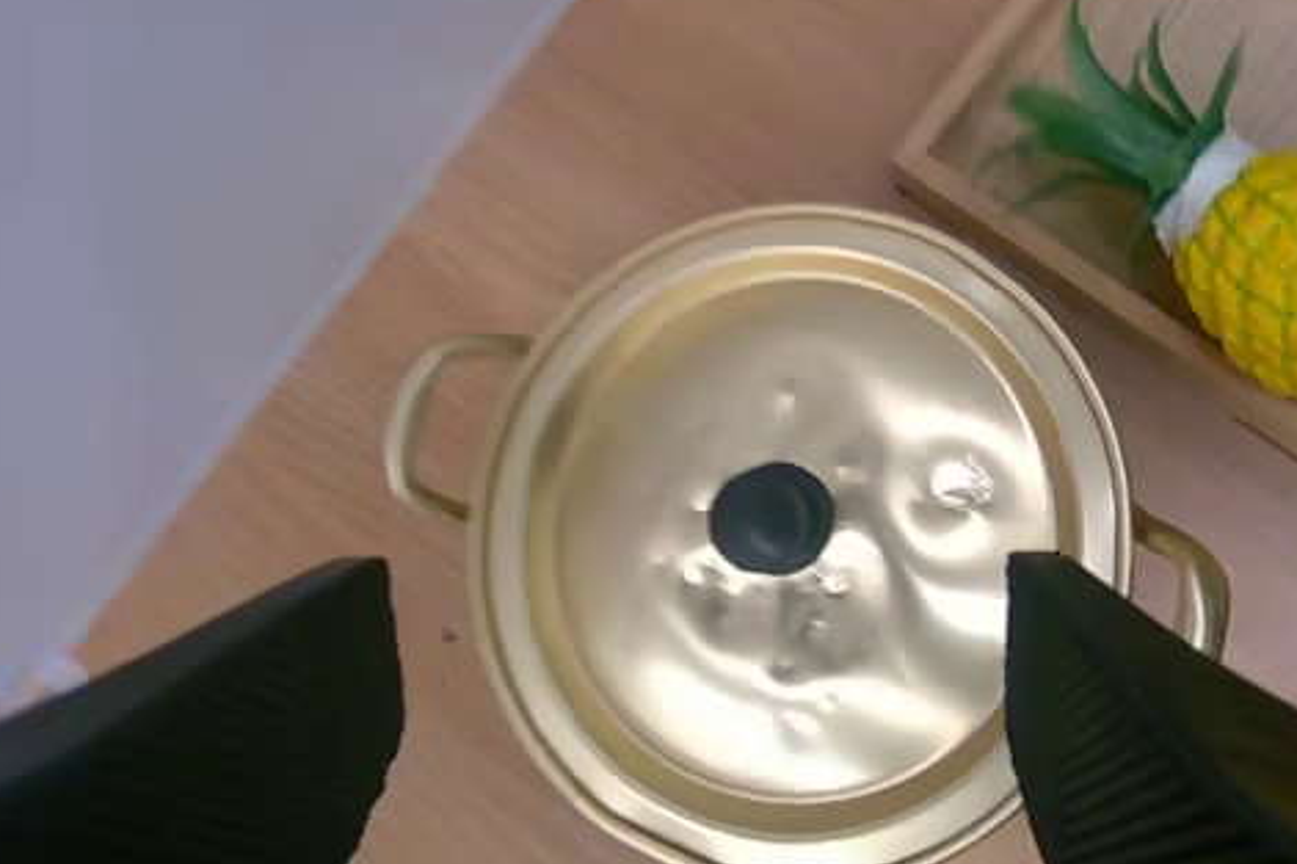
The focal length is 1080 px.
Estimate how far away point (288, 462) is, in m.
0.389
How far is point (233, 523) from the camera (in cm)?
38.8
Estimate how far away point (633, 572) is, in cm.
27.9
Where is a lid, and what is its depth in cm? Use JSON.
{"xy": [779, 451], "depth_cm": 27.3}
